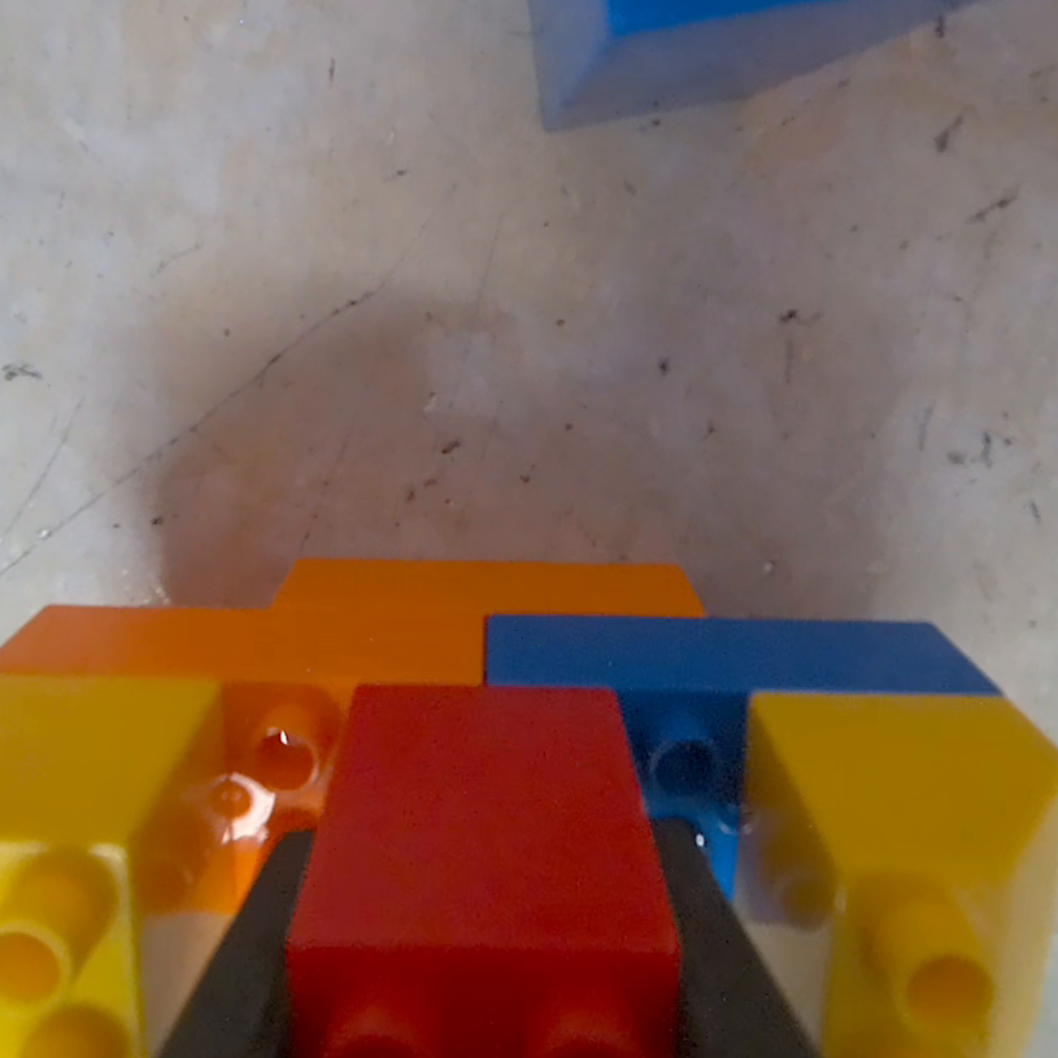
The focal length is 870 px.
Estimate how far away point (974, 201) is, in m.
0.125
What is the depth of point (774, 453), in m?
0.133
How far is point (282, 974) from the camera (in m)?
0.072
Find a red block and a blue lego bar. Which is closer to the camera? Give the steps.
Red block: pixel (483, 939), depth: about 6.6 cm
Blue lego bar: pixel (683, 667), depth: about 10.1 cm
Depths: 6.6 < 10.1
Closer: red block
